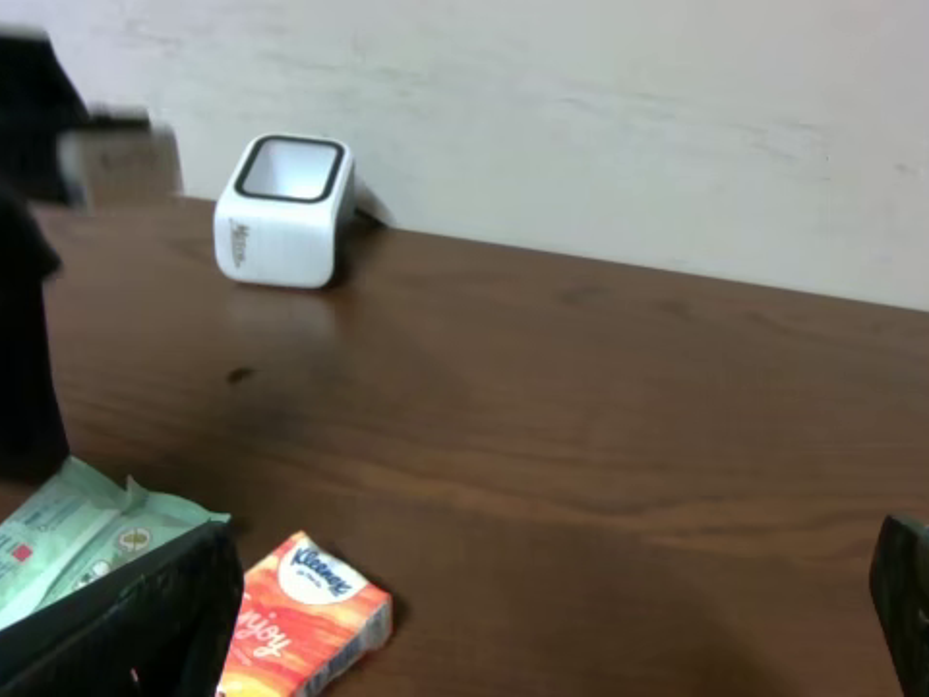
Suppose the small orange tissue packet located at <316, 610> gets towed away from the pale teal foil packet located at <89, 523>. Which side of the small orange tissue packet located at <316, 610> is at the back, right or left?
=> left
A person stands opposite the camera, facing it. Is 'reach right from the pale teal foil packet located at <89, 523>' the right advice for getting the small orange tissue packet located at <316, 610>?
=> no
